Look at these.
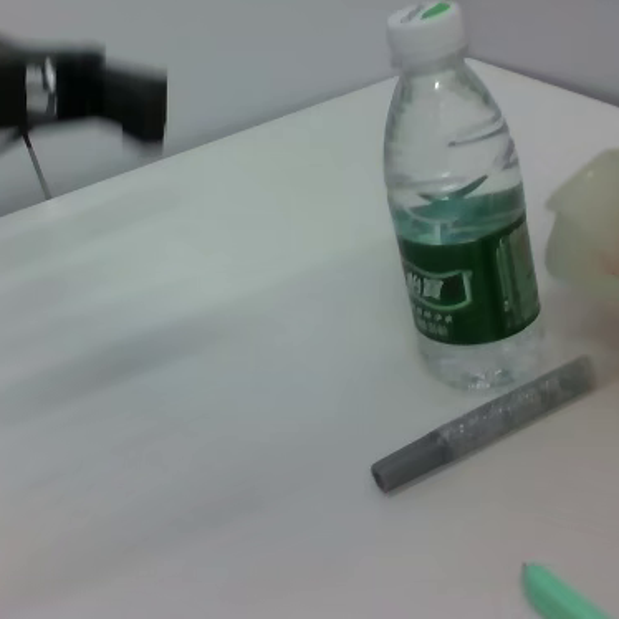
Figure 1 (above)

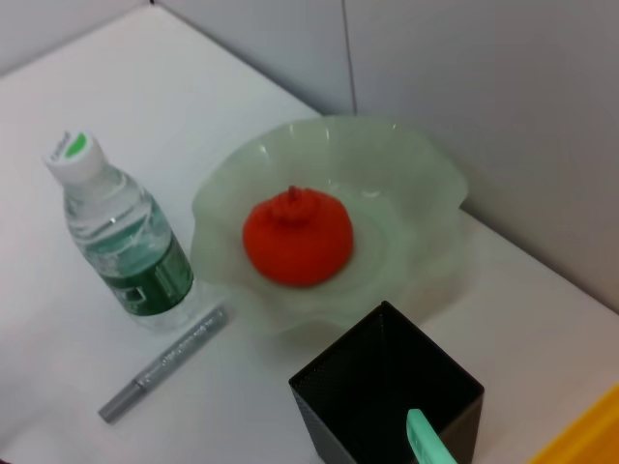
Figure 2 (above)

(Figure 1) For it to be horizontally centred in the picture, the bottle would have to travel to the left.
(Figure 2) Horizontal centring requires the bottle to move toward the right.
